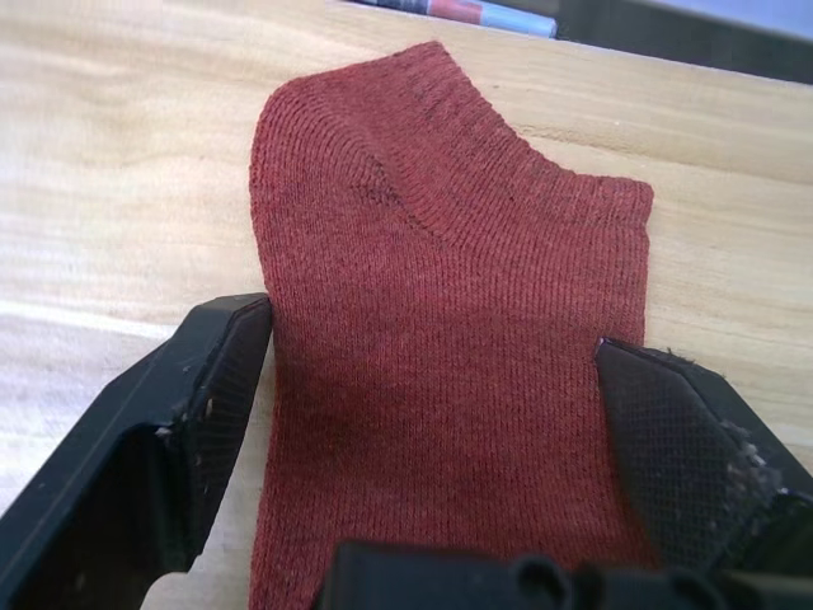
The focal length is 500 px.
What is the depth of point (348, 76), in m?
0.118
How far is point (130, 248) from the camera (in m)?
0.112
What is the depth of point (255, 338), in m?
0.089
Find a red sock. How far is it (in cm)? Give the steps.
Position in the image: (450, 272)
Edges: (275, 326), (643, 326)
Span in the image = 643 - 275 = 368 px
True span ≈ 7.9 cm
Distance from the camera = focal length * true span / span in the image = 500 * 7.9 / 368 = 10.7 cm
